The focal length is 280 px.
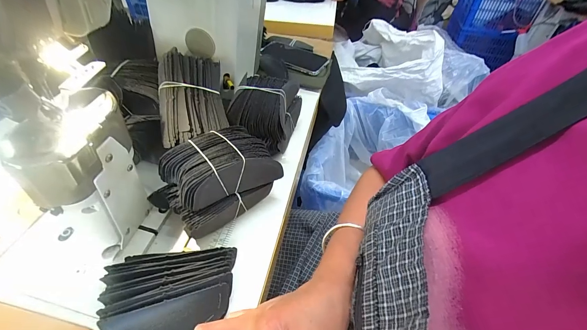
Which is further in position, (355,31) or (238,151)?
(355,31)

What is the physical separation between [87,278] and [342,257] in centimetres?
27.8

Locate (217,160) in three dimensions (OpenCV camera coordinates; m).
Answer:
(-0.087, -0.005, 0.316)

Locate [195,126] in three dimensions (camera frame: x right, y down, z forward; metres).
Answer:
(-0.132, -0.051, 0.372)

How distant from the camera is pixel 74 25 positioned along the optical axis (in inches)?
7.20

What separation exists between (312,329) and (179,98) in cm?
31.8

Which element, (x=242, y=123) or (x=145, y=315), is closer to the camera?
(x=145, y=315)

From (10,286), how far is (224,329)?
0.828ft

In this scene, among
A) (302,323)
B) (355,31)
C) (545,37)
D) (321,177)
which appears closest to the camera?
(302,323)

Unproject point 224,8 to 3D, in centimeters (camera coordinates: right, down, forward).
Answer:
(-11.2, -25.5, 44.8)

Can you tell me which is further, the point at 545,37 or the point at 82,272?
the point at 545,37

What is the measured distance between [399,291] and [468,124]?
14.5 cm

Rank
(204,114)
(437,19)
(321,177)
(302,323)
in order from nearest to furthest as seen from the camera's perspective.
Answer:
(302,323) → (204,114) → (321,177) → (437,19)

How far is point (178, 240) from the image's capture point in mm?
358

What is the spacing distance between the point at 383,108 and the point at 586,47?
0.710 metres

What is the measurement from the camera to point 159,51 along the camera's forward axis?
45.5 cm

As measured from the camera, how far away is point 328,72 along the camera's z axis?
651 mm

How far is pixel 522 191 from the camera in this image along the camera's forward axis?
6.88 inches

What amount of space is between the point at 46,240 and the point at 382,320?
0.375 m

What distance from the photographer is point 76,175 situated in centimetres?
22.5

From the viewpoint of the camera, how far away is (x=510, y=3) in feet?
5.993

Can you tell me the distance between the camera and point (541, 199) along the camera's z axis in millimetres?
163

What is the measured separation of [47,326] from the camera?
27.7 centimetres
